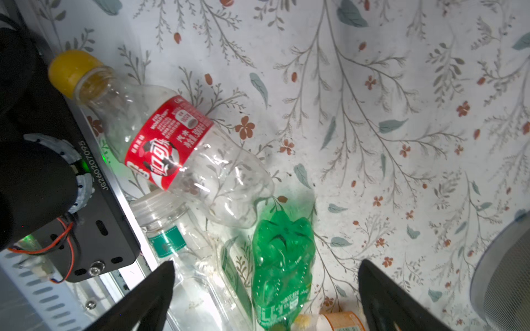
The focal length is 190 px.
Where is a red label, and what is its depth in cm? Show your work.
Pixel: (174, 130)
Edge pixels: (142, 175), (192, 105)
Apparent span = sqrt((192 - 142)**2 + (175 - 105)**2) = 86 px
True span ~ 5.4 cm
Distance = focal length * true span / apparent span = 190 * 5.4 / 86 = 11.9 cm
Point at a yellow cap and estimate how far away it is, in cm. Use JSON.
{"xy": [74, 62], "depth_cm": 11.4}
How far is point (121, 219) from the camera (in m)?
0.177
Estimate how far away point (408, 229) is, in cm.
24.4
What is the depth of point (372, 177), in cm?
21.5
